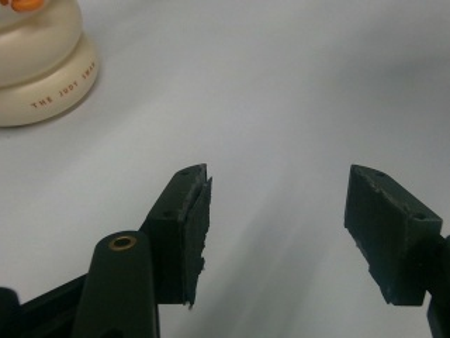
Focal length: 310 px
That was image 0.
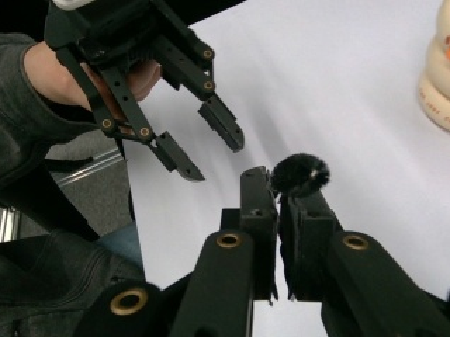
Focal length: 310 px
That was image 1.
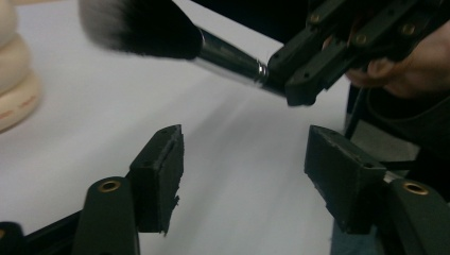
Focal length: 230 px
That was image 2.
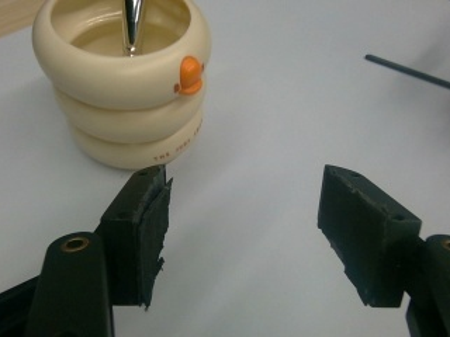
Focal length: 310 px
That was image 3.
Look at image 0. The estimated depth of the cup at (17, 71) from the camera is 187 millimetres.
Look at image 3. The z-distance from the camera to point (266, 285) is 205 millimetres.
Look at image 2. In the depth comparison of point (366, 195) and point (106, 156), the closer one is point (366, 195).
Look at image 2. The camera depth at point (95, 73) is 278 millimetres.
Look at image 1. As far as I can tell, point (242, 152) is 311 millimetres from the camera.
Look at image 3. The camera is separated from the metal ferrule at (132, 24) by 196 millimetres.
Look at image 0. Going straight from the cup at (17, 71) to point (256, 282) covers 182 millimetres.
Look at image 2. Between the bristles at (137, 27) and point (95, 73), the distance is 244 millimetres.
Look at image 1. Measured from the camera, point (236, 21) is 439 millimetres away.
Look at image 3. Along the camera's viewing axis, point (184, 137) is 224 millimetres out.
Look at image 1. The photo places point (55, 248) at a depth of 382 millimetres.
